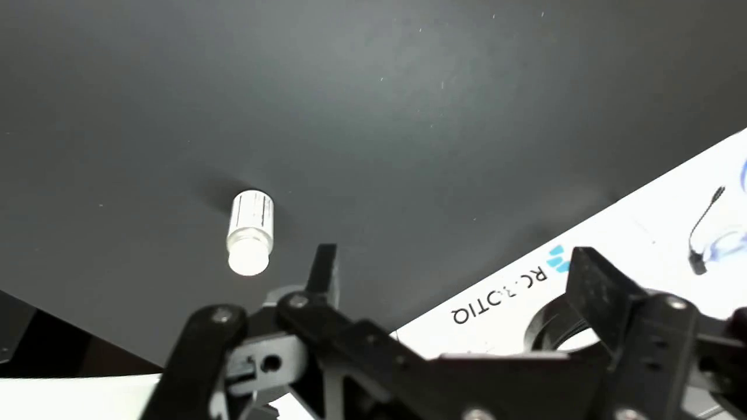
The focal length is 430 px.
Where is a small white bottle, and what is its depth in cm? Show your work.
Position in the image: (250, 228)
Edges: (227, 233), (272, 233)
Size in the image = 272 - 227 = 45 px
True size ~ 4.8 cm
Depth = focal length * true size / size in the image = 430 * 4.8 / 45 = 45.9 cm
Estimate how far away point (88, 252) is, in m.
0.546
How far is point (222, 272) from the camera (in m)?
0.603
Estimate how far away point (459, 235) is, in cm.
64.7
